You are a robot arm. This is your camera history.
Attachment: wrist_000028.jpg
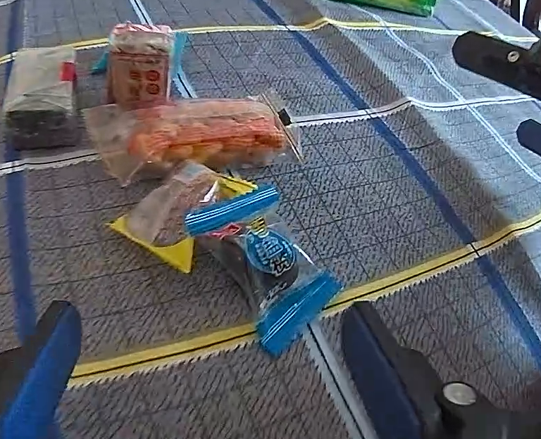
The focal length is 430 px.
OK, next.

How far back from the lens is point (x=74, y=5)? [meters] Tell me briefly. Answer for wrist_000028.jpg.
Roughly 0.301 m.
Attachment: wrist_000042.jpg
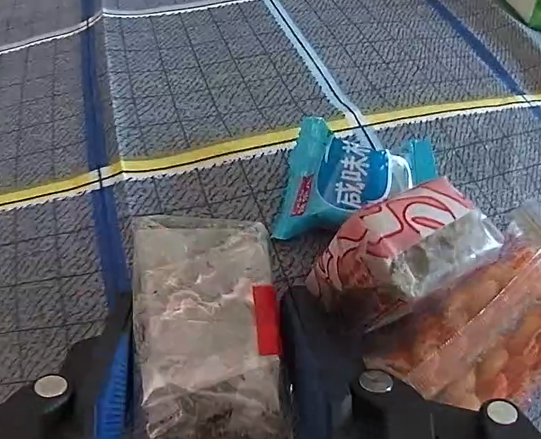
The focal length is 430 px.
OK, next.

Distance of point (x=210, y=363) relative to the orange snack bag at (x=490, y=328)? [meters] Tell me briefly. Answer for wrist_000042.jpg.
Best guess: 0.080 m.
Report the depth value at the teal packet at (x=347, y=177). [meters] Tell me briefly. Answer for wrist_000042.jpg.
The depth is 0.134 m.
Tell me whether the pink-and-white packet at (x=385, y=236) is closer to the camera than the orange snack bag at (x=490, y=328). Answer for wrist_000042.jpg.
Yes.
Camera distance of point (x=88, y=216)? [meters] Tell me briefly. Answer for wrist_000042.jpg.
I'd say 0.145 m.
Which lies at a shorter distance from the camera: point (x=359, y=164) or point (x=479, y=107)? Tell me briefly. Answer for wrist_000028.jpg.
The nearer one is point (x=359, y=164).
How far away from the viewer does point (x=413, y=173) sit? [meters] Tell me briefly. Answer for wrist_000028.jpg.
It's 0.243 m away.
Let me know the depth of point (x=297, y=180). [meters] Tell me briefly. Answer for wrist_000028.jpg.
The depth is 0.221 m.
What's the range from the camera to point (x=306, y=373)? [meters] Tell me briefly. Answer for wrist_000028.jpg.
Point (x=306, y=373) sits about 0.158 m away.
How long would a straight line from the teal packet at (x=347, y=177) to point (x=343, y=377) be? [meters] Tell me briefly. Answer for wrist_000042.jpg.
Around 0.068 m.
